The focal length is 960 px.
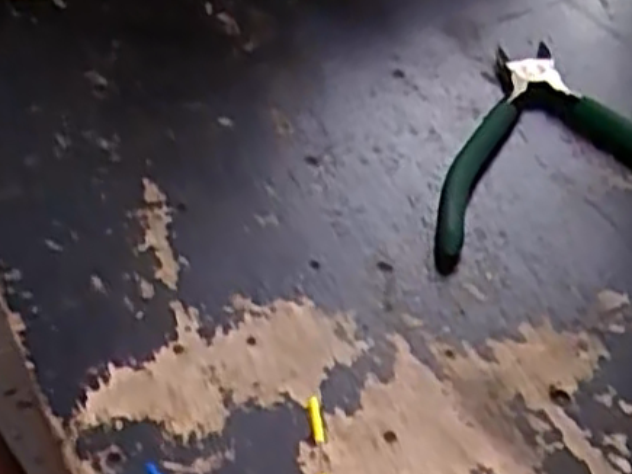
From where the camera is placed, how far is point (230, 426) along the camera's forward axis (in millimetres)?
346

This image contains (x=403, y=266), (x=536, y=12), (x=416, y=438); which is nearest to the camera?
(x=416, y=438)

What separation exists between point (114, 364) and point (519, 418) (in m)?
0.152

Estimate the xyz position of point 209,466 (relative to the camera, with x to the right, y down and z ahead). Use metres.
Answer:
(-0.037, 0.079, 0.334)

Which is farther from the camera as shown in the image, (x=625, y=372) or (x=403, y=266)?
(x=403, y=266)

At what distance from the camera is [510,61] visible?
0.479 m

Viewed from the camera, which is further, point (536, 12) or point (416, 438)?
point (536, 12)

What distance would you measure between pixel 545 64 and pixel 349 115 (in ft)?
0.337

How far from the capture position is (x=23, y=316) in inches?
15.00

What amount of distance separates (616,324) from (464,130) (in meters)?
0.125

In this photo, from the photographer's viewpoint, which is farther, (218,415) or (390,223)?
(390,223)

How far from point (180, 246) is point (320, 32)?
167 millimetres

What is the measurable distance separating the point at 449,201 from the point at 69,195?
16.6 centimetres

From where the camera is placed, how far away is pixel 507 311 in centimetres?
38.3

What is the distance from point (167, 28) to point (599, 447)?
30.9 cm

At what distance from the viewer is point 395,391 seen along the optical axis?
0.356 meters

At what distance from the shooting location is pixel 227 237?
40.6 centimetres

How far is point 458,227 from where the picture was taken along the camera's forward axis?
40.8cm

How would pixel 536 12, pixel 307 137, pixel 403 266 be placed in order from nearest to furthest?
1. pixel 403 266
2. pixel 307 137
3. pixel 536 12

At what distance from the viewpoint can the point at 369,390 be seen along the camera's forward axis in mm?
356

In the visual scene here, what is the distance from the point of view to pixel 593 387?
0.355 metres

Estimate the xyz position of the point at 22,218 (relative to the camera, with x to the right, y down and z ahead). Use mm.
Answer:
(-126, -8, 418)

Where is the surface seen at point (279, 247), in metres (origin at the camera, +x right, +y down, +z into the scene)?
(-0.015, 0.005, 0.402)
